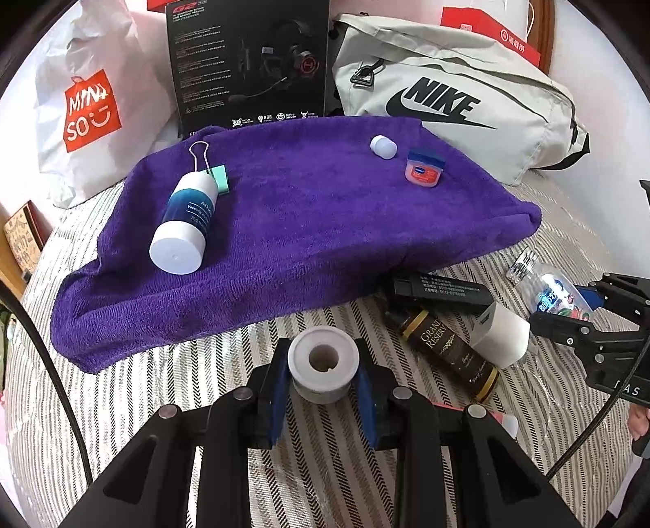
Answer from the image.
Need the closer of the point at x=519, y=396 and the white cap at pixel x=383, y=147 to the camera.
point at x=519, y=396
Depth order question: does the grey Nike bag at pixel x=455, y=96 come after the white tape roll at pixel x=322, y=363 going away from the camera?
yes
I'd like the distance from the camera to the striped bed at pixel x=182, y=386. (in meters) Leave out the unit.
0.106
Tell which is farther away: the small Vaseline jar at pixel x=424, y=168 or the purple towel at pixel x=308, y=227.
small Vaseline jar
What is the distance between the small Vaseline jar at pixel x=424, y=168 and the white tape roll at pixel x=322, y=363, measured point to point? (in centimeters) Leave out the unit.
19.2
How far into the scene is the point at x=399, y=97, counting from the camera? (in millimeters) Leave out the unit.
269
